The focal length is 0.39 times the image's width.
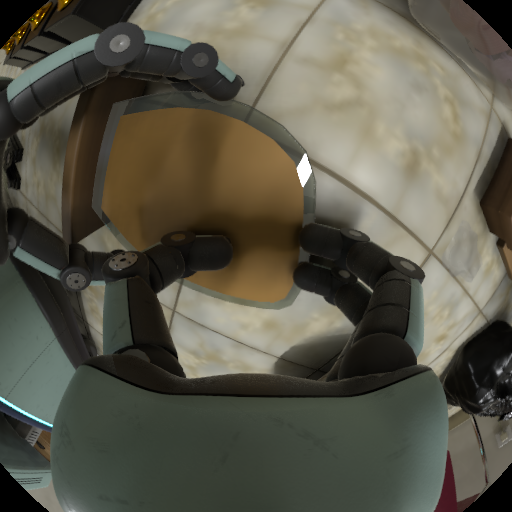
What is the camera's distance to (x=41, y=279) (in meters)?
0.155

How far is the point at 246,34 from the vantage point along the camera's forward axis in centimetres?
8.5

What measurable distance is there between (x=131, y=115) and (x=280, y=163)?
4.46 inches

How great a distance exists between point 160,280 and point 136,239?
0.068 m

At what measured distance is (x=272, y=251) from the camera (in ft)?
0.477

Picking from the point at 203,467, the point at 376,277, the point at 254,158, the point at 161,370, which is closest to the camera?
the point at 203,467

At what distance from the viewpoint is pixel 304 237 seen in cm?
12.2

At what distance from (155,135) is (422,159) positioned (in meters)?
0.204

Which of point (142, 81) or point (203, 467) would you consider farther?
point (142, 81)

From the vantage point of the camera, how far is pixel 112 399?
2.4 cm

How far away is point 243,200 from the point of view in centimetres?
12.8

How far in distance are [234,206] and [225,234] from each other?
22 mm

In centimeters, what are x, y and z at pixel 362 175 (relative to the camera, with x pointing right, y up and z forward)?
(8.0, 6.0, 12.5)

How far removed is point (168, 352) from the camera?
6.1 cm

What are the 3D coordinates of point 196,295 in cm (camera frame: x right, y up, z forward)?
(-6.1, -4.1, 19.5)

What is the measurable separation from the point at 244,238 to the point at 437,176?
17.6 cm

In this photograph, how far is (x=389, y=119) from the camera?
10.1 cm

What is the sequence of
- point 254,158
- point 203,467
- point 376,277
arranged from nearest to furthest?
point 203,467, point 376,277, point 254,158

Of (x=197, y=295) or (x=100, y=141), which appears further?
(x=197, y=295)

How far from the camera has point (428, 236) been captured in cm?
13.3

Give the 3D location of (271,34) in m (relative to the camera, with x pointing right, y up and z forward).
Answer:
(0.012, 0.171, 0.083)

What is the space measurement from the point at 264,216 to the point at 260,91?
9.6cm
